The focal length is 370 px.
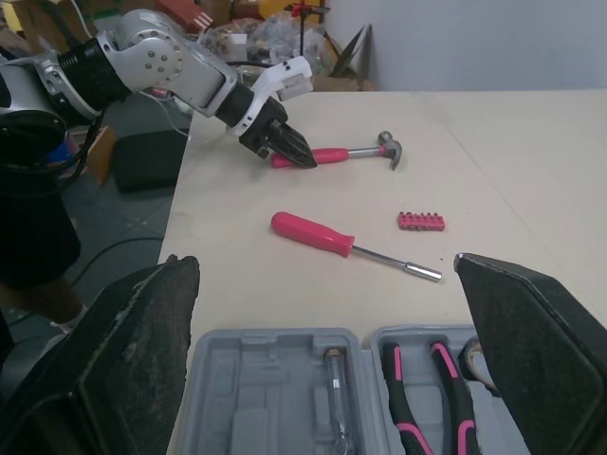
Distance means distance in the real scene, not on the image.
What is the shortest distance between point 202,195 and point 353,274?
0.196 metres

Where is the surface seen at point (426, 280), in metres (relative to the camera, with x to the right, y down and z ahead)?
(0.113, 0.047, 0.343)

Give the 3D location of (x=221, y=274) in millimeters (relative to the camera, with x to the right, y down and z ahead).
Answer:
(-75, 42, 342)

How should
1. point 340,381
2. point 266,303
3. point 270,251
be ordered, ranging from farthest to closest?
point 270,251 → point 266,303 → point 340,381

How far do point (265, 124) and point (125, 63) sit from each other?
0.488 ft

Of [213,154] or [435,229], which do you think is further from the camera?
[213,154]

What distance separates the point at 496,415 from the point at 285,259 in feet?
0.680

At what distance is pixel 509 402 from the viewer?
77 mm

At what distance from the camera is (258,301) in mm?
318

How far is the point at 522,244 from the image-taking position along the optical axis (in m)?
0.382

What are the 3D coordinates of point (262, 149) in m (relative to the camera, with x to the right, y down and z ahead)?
(-0.049, -0.094, 0.443)

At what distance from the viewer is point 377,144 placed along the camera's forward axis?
1.721ft

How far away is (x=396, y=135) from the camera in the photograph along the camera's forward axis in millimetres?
546

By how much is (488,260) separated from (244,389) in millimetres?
210

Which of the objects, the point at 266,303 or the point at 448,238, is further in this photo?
the point at 448,238

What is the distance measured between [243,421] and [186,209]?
0.807 ft

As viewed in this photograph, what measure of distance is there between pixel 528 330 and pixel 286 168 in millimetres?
416

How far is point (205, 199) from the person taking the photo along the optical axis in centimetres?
42.1

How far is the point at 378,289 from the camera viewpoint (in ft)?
1.092

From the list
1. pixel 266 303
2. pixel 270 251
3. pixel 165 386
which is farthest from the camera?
pixel 270 251

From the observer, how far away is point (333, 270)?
349 millimetres

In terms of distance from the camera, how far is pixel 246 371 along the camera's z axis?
0.863ft

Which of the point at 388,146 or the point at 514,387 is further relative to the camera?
the point at 388,146
